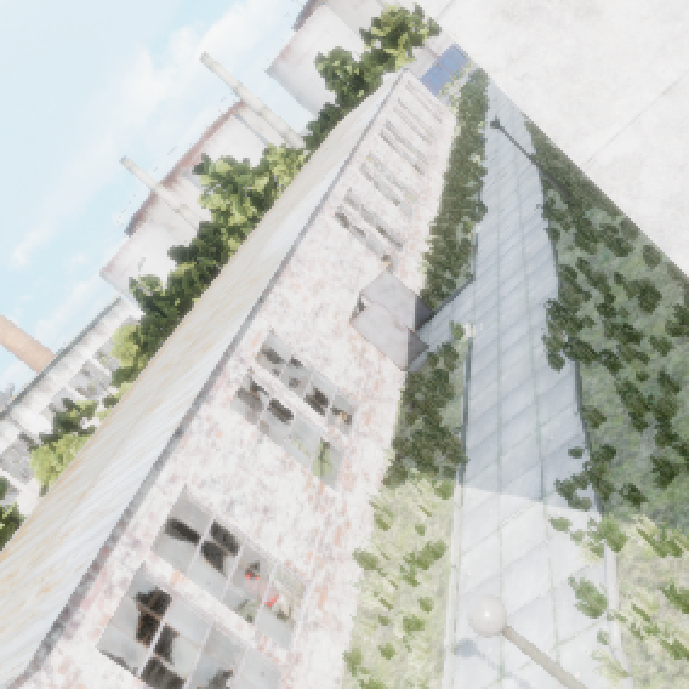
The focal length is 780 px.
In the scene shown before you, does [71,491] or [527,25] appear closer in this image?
[527,25]

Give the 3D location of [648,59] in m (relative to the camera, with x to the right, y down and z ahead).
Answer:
(1.94, -1.82, 4.76)

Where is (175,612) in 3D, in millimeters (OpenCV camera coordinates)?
(-5260, 8363, 25304)

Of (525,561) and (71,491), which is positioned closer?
(525,561)

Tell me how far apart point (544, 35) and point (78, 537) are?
12140 mm

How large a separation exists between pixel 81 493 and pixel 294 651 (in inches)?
233

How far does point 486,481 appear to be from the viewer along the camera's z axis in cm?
1497

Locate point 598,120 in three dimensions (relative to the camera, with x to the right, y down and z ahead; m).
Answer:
(1.69, -1.50, 5.00)

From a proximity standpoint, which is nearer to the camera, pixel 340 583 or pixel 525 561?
pixel 525 561

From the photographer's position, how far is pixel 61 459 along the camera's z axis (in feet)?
112

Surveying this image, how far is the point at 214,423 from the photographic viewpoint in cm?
1634

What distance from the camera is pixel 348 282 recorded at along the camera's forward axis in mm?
24815

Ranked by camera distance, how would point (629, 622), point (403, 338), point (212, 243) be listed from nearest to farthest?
point (629, 622) < point (403, 338) < point (212, 243)

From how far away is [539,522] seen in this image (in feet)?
41.4

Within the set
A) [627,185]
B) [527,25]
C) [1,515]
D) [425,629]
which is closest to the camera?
[527,25]

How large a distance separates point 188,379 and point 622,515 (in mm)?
10576

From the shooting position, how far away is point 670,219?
5.23 metres

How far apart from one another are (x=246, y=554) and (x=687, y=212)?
66.9 feet

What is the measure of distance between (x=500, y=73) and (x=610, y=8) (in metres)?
0.77

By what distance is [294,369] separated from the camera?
35982 millimetres

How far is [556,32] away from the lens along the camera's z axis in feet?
15.7

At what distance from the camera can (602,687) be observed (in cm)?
934

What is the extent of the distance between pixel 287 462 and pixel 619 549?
27.0 feet
